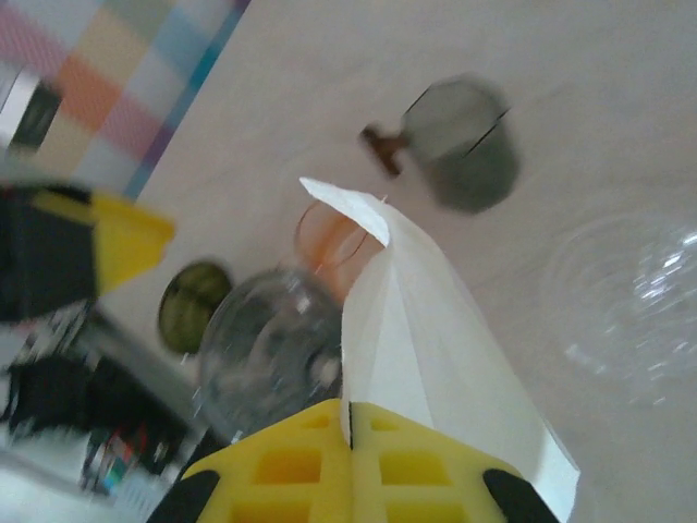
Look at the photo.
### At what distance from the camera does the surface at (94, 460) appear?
500 mm

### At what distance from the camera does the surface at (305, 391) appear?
297 mm

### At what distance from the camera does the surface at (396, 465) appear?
71 mm

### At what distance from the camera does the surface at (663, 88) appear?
375 mm

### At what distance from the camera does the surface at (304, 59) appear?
626 mm

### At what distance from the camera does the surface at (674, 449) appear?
291 mm

